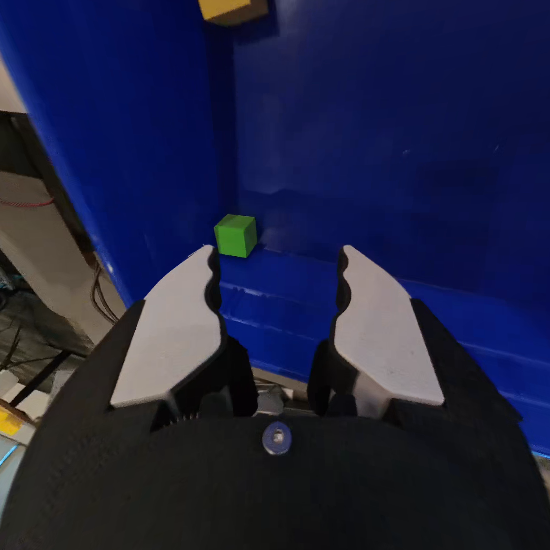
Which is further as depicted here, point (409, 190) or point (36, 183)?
point (36, 183)

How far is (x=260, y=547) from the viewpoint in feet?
0.128

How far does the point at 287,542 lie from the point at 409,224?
18.0cm

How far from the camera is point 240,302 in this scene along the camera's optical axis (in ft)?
0.607

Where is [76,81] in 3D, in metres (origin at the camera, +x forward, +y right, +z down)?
(0.090, -0.072, -0.071)

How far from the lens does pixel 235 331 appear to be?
0.168m

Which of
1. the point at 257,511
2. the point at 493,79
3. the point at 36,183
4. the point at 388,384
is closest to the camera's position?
the point at 257,511

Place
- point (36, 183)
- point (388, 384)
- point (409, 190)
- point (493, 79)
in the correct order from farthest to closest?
point (36, 183) → point (409, 190) → point (493, 79) → point (388, 384)

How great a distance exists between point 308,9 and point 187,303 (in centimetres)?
15.4

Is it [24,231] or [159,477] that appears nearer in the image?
[159,477]

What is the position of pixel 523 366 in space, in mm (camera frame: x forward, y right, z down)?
(154, 156, 56)

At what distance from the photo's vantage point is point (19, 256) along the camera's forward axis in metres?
0.364

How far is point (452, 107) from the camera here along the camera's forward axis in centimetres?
12.6

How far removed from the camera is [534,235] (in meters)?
0.153

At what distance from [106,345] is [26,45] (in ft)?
0.314

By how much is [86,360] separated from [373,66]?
0.177 m

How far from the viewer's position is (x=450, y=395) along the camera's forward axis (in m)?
0.060

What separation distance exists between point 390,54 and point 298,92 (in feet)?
0.164

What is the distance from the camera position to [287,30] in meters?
0.127

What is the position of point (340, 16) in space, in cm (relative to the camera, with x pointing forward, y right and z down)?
(11.7, 3.2, -12.8)

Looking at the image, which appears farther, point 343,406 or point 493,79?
point 493,79

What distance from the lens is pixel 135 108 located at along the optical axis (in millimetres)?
114

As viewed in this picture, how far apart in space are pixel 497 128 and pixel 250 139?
0.465ft
